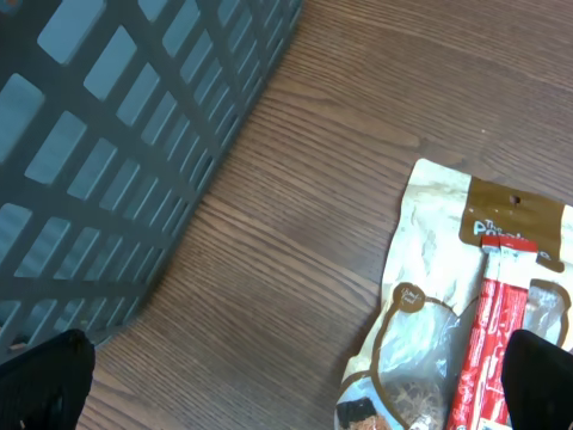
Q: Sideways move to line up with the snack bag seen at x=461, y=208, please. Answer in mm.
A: 128 mm to the right.
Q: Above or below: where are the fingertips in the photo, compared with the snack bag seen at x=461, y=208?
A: Below.
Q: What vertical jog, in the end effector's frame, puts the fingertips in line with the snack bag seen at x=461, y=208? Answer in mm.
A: 50 mm down.
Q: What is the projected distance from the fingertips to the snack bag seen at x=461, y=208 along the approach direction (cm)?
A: Approximately 19.4 cm.
